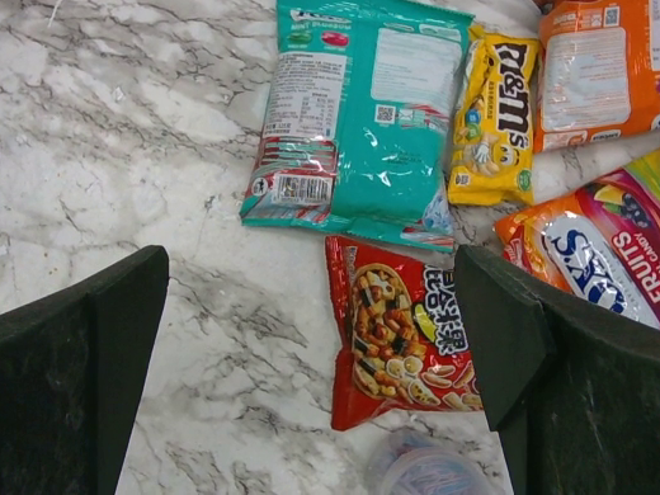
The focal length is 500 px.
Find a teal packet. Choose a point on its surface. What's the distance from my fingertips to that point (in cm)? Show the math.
Where the fingertips would meet: at (310, 254), depth ≈ 14.9 cm
Teal packet: at (363, 114), depth ≈ 30.9 cm
Forward = object depth - fingertip depth = 30.9 - 14.9 = 16.0 cm
Right of the fingertips ≈ 2.5 cm
Down from the fingertips ≈ -6.6 cm
Straight-line distance = sqrt(forward^2 + right^2 + down^2) = sqrt(16.0^2 + 2.5^2 + (-6.6)^2) = 17.5 cm
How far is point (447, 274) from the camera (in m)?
0.27
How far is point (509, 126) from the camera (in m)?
0.33
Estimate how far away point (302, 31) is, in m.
0.33
